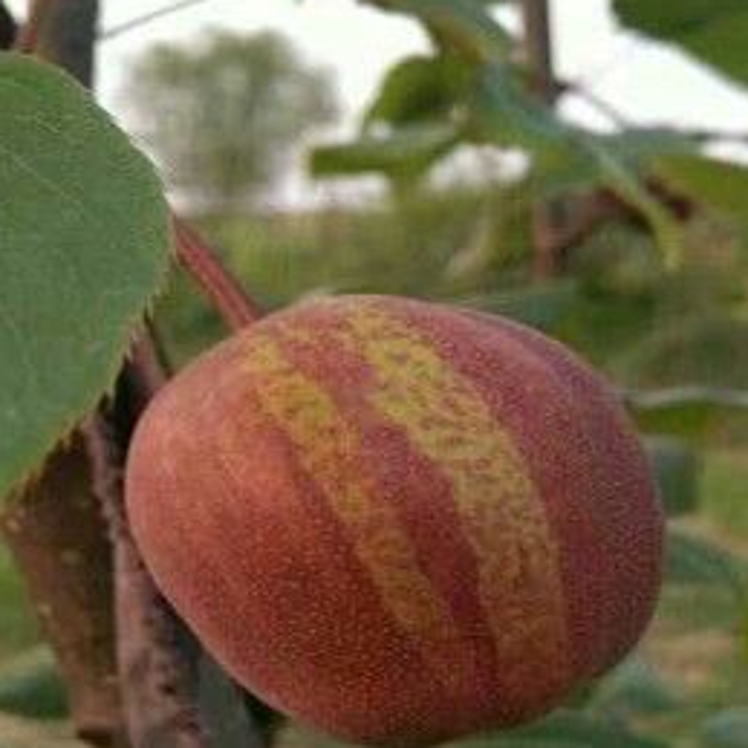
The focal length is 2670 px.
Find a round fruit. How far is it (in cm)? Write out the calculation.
Pixel: (399, 518)
Opposite edges: (134, 454), (654, 576)
Apparent size = √((654 − 134)² + (576 − 454)²) = 534 px
True size ≈ 6.4 cm
Depth = focal length × true size / apparent size = 2670 × 6.4 / 534 = 32.0 cm
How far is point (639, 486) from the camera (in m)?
0.330
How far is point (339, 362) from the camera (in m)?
0.320
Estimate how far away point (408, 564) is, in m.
0.316
